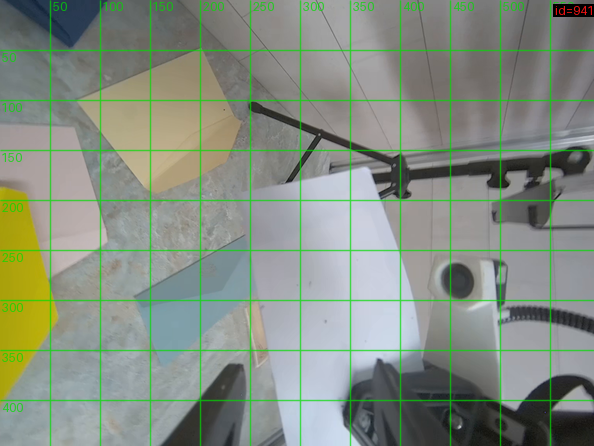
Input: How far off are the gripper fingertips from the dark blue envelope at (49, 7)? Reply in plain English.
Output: It measures 416 millimetres.
